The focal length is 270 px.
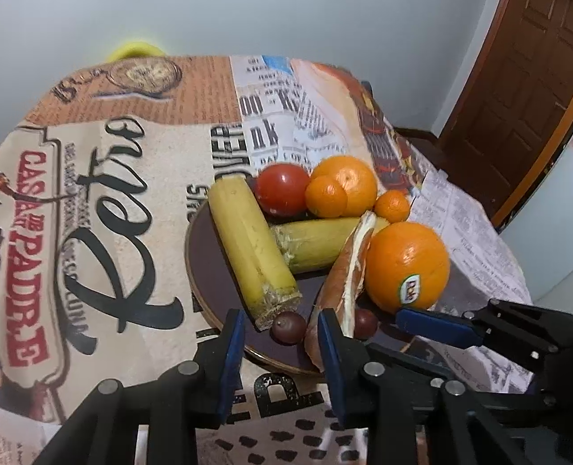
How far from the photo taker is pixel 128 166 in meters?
0.241

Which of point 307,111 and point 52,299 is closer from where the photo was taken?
point 52,299

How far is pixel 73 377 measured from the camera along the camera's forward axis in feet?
0.377

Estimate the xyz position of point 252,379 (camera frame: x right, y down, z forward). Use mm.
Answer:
(-20, 87, 145)

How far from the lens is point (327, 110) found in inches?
14.95

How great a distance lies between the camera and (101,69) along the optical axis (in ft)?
1.027

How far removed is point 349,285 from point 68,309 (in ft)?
0.617

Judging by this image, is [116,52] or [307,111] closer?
[307,111]

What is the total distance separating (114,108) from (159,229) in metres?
0.220

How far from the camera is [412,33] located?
3.871 feet

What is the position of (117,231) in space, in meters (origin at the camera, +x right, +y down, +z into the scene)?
(-0.138, -0.003, 0.194)

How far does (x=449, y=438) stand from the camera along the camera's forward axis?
0.046 m

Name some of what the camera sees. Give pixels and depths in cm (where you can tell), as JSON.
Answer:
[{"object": "dark round plate", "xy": [211, 272], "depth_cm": 17.2}, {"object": "wooden door", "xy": [541, 72]}, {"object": "printed newspaper-style cloth", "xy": [104, 228], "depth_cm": 19.1}, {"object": "tomato", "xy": [282, 188], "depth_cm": 21.5}, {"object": "peeled grapefruit wedge", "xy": [349, 263], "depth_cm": 15.8}]

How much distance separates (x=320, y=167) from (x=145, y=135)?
207 millimetres

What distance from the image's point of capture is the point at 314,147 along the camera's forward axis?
0.336 m

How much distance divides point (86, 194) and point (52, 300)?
0.107m

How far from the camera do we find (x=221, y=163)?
0.288 metres

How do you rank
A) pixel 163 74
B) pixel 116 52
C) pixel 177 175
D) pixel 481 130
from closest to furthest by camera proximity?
pixel 177 175
pixel 163 74
pixel 116 52
pixel 481 130
